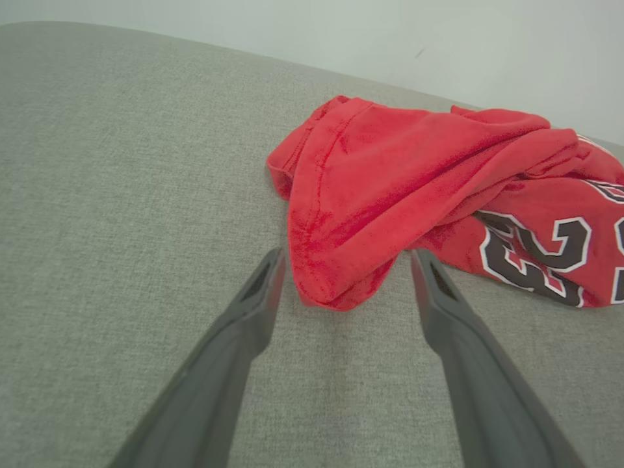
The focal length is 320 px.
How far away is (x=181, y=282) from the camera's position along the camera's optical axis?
0.163 meters

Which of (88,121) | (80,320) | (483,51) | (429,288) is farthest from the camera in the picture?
(483,51)

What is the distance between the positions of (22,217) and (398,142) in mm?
204

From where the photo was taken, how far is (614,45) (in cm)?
47.1

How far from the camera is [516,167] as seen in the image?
164 mm

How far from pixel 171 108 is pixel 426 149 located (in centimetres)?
19.4

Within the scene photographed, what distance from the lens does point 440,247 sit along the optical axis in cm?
18.7

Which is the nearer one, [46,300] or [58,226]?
[46,300]

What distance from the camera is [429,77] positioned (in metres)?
0.531

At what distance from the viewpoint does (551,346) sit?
173mm

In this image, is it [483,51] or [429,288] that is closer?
[429,288]

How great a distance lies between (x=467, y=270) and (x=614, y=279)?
9.1cm

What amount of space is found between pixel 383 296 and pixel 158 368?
112 millimetres

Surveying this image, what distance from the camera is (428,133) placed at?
17.3cm

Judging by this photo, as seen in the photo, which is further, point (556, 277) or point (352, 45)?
point (352, 45)

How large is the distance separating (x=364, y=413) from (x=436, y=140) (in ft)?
0.468

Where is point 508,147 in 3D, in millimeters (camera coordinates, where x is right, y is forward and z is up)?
(107, 162, 47)

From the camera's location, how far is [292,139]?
23.0 cm

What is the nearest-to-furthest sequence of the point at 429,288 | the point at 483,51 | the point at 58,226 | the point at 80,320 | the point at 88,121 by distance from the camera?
1. the point at 429,288
2. the point at 80,320
3. the point at 58,226
4. the point at 88,121
5. the point at 483,51

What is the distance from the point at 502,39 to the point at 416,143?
0.482 metres

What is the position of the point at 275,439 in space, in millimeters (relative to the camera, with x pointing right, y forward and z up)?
(-15, 134, -85)

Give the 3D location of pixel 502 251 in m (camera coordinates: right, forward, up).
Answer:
(0.116, 0.183, -0.011)

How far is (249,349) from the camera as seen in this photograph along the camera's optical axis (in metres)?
0.079
